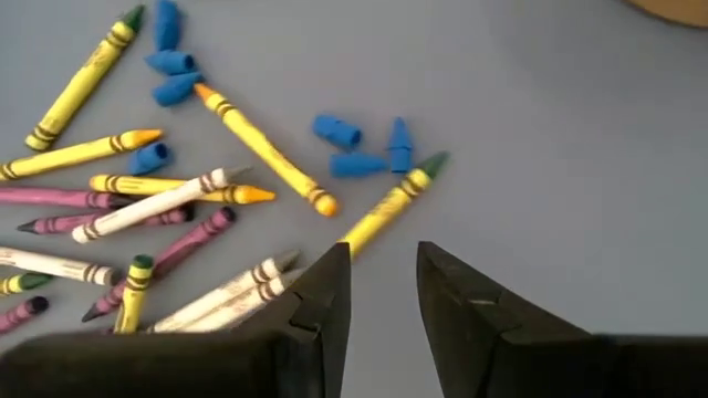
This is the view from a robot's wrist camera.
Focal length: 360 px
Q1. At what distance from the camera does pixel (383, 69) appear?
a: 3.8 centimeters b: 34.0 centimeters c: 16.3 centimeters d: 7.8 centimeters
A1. c

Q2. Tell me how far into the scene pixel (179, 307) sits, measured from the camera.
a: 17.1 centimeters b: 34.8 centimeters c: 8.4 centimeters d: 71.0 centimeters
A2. a

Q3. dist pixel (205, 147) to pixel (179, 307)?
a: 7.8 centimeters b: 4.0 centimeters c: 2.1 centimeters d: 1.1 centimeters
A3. a

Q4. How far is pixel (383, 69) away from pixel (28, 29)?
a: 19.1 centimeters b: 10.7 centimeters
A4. a

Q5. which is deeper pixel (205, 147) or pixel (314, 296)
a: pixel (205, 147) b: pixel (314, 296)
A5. a

